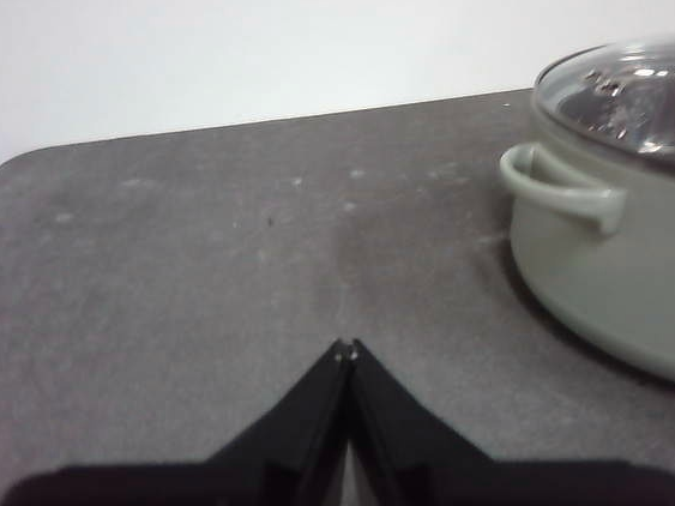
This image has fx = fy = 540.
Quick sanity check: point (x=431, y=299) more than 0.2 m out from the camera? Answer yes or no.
Yes
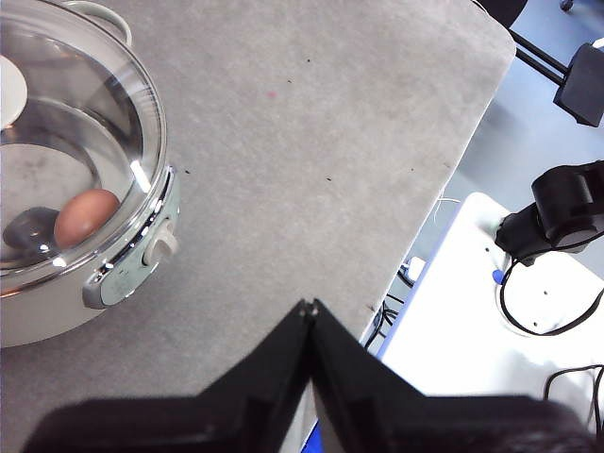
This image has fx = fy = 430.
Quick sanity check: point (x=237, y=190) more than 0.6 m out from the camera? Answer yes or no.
No
